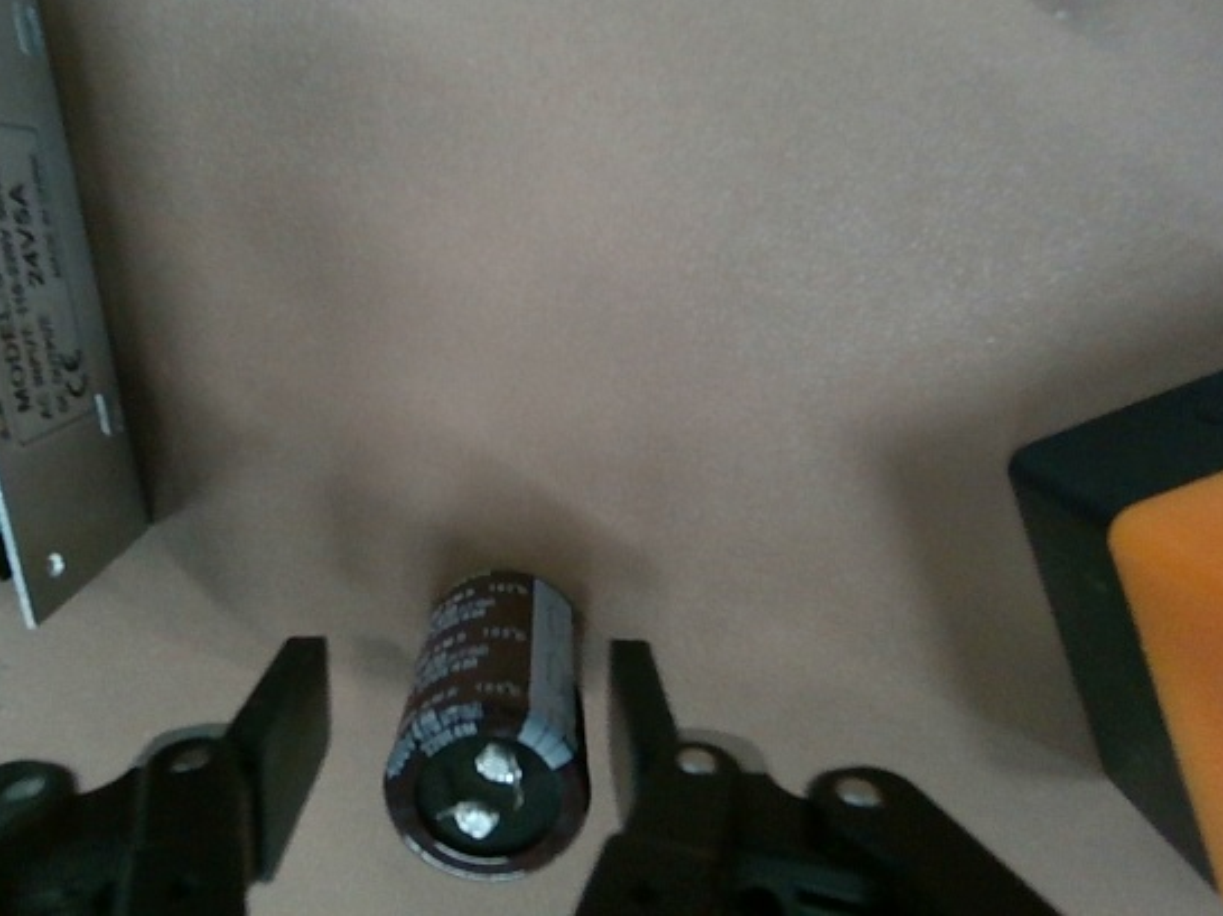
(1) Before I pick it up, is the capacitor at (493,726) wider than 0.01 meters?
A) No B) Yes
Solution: B
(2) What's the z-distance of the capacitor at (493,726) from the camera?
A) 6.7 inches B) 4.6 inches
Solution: B
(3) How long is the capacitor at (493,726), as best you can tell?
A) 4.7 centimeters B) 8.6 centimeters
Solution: A
